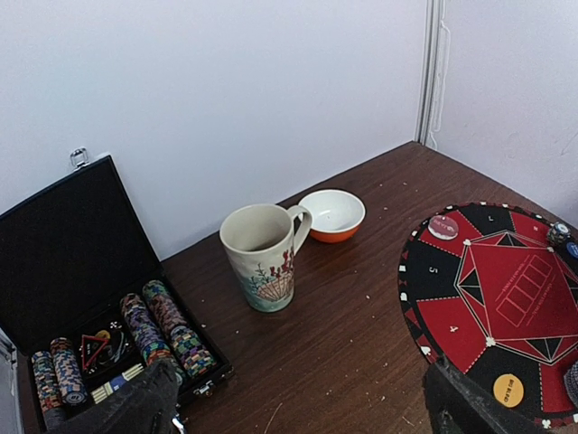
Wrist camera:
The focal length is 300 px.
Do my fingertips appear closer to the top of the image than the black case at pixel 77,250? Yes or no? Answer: no
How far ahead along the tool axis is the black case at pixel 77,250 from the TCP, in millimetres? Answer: 252 millimetres
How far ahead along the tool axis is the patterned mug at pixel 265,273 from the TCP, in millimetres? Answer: 244 millimetres
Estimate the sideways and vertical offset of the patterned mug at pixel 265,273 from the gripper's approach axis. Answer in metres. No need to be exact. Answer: left: 0.04 metres, then down: 0.12 metres
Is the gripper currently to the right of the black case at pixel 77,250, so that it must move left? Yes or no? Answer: yes
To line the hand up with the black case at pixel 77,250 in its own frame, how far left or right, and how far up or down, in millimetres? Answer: left: 333 millimetres, then down: 102 millimetres
